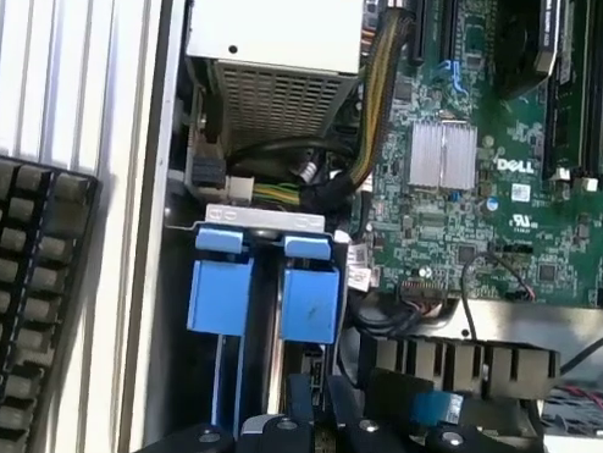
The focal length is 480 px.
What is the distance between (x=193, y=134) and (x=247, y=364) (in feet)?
0.330

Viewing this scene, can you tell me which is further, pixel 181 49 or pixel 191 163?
pixel 191 163

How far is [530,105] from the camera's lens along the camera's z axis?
0.343 meters

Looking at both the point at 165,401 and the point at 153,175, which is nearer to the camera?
the point at 153,175

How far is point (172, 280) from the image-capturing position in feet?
0.600

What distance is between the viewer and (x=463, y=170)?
32.4 cm

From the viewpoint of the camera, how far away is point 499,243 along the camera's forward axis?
1.094 feet

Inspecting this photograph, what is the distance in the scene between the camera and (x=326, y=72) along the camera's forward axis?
0.177 m

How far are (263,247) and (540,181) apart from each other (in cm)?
23.4

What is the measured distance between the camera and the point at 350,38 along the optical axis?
17.8 cm

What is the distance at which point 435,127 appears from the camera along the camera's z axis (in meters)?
0.327

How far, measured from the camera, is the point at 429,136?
1.068ft

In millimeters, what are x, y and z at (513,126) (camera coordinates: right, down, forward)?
(147, -69, 340)

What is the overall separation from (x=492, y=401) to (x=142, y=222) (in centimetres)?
19.8

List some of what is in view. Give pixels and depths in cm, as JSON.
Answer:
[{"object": "disk", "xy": [313, 303], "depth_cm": 18.0}]

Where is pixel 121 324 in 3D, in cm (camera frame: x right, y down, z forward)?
(-12.4, 6.7, 32.3)

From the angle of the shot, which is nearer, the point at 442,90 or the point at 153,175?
the point at 153,175

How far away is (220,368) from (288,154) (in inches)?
6.69
